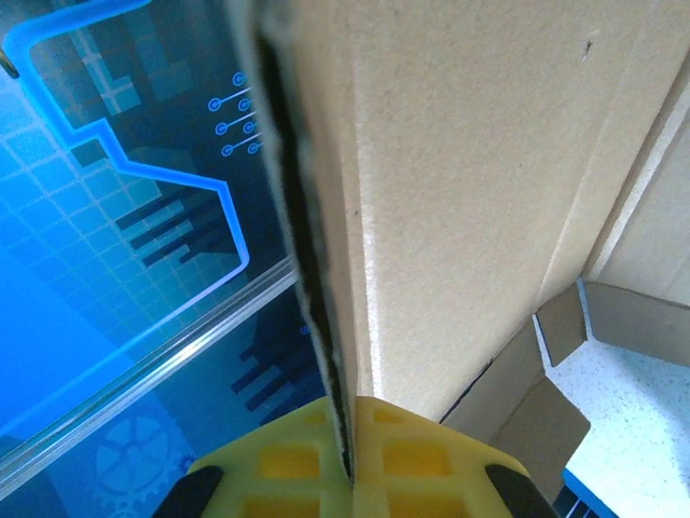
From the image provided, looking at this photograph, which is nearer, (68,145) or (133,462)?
(68,145)

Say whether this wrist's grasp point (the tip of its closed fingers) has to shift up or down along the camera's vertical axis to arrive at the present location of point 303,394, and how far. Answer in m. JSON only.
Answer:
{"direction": "down", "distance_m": 0.199}

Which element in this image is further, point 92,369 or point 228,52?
point 92,369

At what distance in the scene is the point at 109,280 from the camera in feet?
1.901

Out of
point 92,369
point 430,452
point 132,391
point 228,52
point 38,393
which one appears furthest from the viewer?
point 132,391

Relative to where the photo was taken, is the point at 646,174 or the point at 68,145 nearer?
the point at 646,174

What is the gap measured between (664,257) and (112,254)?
584 mm

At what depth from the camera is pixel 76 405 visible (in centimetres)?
70.2

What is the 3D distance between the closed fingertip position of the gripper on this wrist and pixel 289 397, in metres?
0.695

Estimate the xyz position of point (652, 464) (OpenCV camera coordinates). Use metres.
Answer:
(0.348, 0.229, 0.475)

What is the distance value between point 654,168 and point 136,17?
43.9 centimetres

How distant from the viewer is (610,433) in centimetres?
50.0

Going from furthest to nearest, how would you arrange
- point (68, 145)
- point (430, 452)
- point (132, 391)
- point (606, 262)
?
1. point (132, 391)
2. point (68, 145)
3. point (606, 262)
4. point (430, 452)

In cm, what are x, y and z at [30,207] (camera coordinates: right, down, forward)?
(-33.5, -5.9, 44.3)

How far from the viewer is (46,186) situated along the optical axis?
0.439m

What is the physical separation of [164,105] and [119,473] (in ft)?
1.897

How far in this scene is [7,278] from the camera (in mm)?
475

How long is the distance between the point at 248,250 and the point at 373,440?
71.6 cm

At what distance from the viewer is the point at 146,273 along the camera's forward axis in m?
0.621

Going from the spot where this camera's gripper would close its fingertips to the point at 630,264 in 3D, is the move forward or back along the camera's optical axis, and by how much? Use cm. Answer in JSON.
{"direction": "forward", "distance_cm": 14.1}

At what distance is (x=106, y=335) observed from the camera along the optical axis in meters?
0.645

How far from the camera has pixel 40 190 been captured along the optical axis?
438 mm

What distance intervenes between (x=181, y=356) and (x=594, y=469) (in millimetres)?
676

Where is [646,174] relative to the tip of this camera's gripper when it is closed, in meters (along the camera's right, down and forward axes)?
(0.146, -0.078, 0.112)

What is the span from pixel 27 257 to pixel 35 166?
4.65 inches

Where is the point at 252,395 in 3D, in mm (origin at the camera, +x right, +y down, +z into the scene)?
(-167, 235, 749)

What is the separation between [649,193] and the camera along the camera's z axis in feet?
0.688
